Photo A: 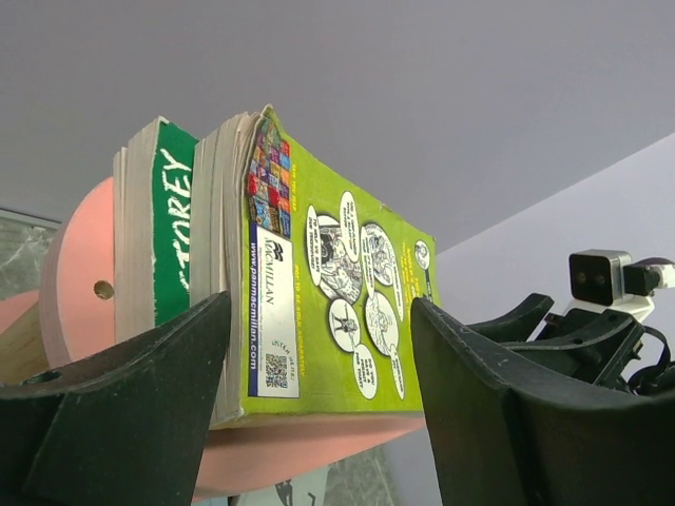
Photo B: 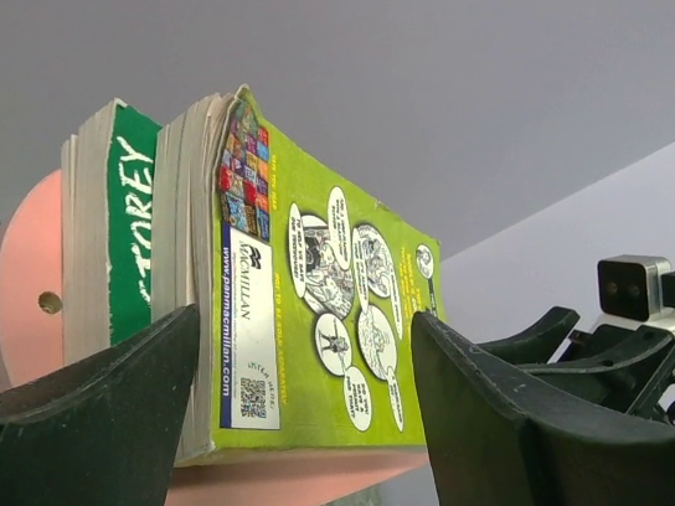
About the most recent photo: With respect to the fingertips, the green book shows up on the left side of the frame.
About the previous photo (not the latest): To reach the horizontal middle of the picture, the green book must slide right.
